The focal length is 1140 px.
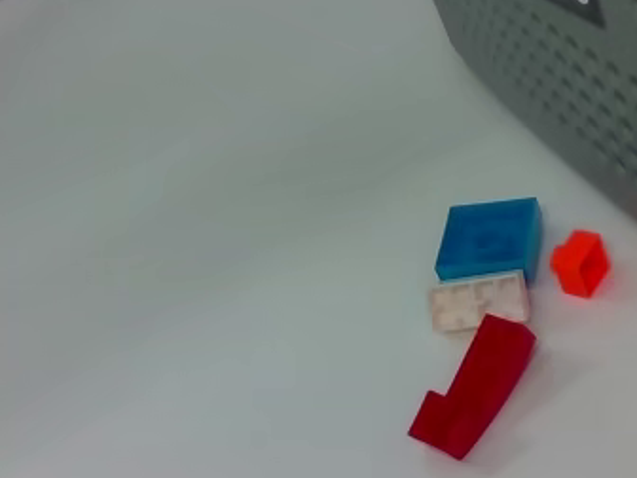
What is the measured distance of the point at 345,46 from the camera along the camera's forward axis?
1.759 feet

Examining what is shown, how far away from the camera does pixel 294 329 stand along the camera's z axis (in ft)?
1.374

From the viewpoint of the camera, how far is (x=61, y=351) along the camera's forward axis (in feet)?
1.508

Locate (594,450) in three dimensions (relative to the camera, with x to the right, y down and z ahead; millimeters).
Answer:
(79, 61, 338)

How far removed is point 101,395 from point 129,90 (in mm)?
204

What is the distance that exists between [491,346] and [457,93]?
148 mm

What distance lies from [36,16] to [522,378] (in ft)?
1.441

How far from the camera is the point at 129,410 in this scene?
1.382 feet

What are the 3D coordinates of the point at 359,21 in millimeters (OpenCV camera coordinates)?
(19, -103, 546)

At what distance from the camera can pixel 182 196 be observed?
0.502m

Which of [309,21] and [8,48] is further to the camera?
[8,48]

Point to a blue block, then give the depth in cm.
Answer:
[491, 239], 39.9 cm

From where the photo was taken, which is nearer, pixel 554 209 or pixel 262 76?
pixel 554 209

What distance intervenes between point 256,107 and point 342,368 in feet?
0.567

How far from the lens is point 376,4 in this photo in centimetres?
55.1

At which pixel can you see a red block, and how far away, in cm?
(476, 395), 35.6 cm

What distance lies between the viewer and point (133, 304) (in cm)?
46.3

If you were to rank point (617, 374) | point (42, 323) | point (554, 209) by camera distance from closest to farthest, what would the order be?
point (617, 374) → point (554, 209) → point (42, 323)

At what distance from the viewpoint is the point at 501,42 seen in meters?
0.404
